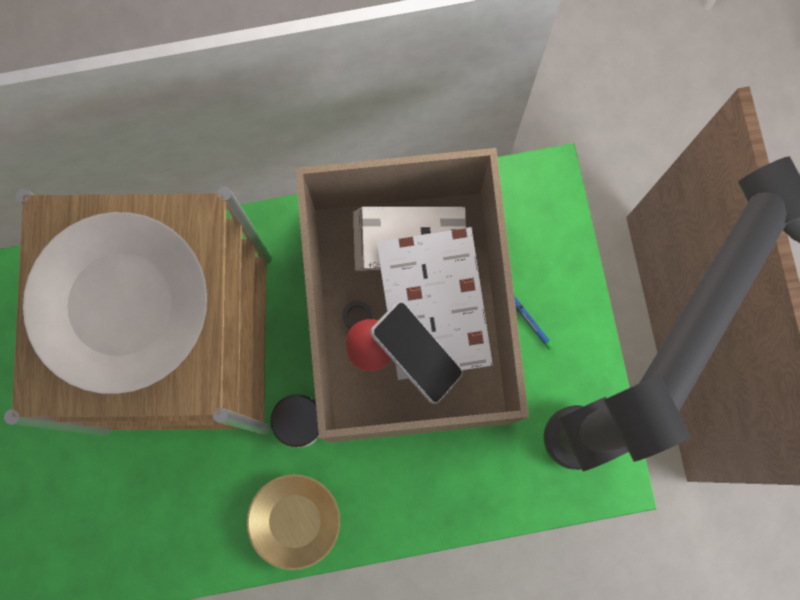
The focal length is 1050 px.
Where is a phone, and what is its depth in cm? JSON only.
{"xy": [416, 352], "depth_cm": 153.8}
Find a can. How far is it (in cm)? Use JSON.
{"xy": [295, 421], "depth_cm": 167.9}
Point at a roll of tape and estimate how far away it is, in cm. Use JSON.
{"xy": [352, 306], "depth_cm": 172.3}
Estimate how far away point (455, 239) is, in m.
1.576
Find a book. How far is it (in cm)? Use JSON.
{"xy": [440, 291], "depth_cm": 157.6}
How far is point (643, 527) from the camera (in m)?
2.431
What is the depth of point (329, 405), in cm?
163.0
